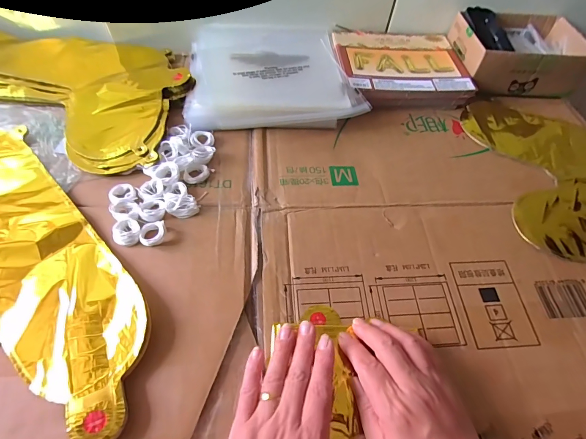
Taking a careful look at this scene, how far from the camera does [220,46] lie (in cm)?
53.9

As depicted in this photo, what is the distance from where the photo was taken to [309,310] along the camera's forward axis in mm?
337

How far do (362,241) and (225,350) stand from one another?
0.597 feet

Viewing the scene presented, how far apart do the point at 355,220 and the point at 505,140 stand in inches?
11.17

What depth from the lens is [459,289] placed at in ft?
1.174

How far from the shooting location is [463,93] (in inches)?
20.28

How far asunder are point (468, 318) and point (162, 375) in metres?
0.295

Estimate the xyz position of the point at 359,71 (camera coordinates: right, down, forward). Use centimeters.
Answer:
(10.1, -22.5, 51.7)

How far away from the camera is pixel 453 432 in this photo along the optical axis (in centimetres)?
24.5

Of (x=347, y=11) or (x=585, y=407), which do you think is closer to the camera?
(x=585, y=407)

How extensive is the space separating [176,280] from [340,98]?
12.73 inches

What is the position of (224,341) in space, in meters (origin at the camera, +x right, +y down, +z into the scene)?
(-0.063, 0.112, 0.312)

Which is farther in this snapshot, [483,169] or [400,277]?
[483,169]

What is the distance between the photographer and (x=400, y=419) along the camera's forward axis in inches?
9.66

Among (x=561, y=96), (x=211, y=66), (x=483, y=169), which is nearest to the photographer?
(x=483, y=169)

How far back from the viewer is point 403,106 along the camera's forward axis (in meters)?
0.509

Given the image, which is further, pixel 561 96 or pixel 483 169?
pixel 561 96

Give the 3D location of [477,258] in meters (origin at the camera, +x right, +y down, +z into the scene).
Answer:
(0.206, 0.043, 0.379)

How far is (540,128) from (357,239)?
1.170 ft

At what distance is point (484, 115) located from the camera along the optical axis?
514 mm

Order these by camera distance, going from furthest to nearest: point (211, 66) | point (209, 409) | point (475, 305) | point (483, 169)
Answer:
point (211, 66) → point (483, 169) → point (475, 305) → point (209, 409)

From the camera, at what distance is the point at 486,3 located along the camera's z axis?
0.603 metres

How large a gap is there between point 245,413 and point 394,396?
0.117 metres
